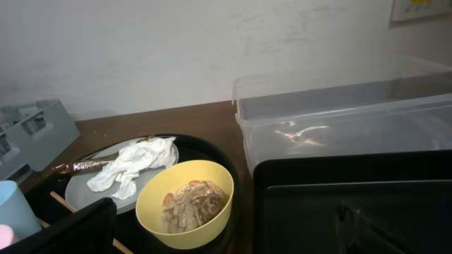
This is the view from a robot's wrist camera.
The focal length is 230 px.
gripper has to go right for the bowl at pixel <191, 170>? No
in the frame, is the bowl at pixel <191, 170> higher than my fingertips Yes
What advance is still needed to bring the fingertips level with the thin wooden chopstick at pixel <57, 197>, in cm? 21.7 centimetres
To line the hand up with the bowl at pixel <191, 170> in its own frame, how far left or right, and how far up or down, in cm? Left by 4.9 centimetres, down by 12.4 centimetres
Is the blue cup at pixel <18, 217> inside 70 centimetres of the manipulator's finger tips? Yes
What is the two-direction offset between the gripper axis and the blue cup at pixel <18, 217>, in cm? Left by 25.5 centimetres, down by 14.7 centimetres
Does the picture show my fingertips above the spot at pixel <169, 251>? Yes
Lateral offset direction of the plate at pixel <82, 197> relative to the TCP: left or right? Left
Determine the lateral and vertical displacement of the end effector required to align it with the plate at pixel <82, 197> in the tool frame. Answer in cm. Left by 22.4 centimetres, down by 17.8 centimetres
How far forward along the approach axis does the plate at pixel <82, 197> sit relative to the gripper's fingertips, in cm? 20.5 centimetres
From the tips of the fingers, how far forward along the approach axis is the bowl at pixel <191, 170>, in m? 0.202 metres
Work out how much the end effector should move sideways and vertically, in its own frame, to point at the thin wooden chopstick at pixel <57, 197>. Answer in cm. Left by 27.4 centimetres, down by 18.9 centimetres
